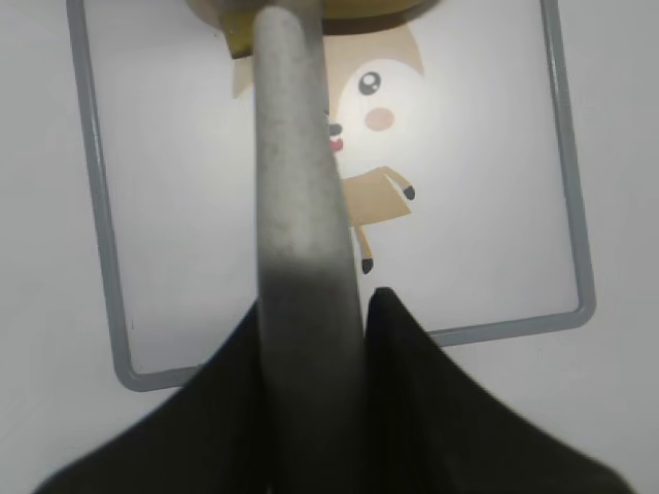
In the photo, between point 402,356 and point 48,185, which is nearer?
point 402,356

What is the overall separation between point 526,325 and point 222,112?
0.566ft

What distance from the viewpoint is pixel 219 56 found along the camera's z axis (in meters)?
0.24

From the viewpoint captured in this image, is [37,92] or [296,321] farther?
[37,92]

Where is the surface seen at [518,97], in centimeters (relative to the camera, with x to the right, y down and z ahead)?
(8.7, -6.1, 23.6)

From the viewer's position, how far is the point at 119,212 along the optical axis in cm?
23.7

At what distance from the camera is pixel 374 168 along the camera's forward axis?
0.24m

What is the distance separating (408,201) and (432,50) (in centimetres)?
7.1

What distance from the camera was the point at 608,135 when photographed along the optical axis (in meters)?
0.24

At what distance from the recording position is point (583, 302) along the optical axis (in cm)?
23.6

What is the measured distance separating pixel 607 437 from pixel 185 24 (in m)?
0.28

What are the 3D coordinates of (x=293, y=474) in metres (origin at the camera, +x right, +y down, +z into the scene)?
(-0.006, 0.043, 0.089)

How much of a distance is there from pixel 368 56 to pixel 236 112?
0.219ft

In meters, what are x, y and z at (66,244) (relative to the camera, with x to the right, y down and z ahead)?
(-0.126, 0.008, 0.241)

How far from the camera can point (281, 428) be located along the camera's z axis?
89 mm

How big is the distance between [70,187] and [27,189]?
0.067 feet

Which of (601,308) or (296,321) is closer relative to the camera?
(296,321)

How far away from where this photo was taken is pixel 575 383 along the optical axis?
24.1 centimetres

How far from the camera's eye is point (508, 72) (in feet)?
0.77

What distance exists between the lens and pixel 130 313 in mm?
237

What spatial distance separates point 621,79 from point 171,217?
8.66 inches
